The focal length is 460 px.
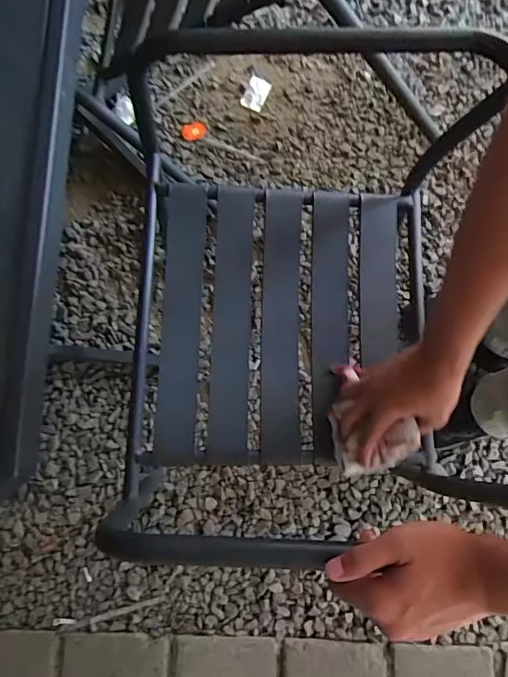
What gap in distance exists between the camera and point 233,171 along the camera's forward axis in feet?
3.811

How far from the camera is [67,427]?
1.035 metres

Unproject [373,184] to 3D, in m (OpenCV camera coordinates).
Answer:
(0.299, -0.385, 1.157)

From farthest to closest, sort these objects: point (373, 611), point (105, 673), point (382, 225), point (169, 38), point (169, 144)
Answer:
point (169, 144) > point (105, 673) > point (382, 225) > point (169, 38) > point (373, 611)

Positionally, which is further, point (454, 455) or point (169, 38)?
point (454, 455)

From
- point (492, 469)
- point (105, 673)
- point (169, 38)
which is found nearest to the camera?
point (169, 38)

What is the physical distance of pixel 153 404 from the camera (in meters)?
0.638

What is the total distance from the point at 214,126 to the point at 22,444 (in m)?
0.890

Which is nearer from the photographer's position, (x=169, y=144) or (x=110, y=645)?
(x=110, y=645)

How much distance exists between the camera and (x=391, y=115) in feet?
3.916

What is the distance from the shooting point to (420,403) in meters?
0.518

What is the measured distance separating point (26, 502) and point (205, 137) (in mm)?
958

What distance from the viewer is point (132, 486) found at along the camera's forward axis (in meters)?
0.604

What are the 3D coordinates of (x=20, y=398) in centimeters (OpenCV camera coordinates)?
(-51.7, 13.3, 102.8)

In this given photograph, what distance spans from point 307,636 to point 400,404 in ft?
2.308

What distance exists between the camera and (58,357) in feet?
3.373

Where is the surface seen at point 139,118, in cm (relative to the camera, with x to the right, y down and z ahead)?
(-28.6, -54.9, 115.9)

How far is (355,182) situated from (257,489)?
2.548 ft

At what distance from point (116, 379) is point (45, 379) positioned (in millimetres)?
154

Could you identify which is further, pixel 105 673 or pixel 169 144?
pixel 169 144

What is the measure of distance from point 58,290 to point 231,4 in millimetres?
711

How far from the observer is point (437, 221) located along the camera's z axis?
1.141 metres

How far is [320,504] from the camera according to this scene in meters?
1.019
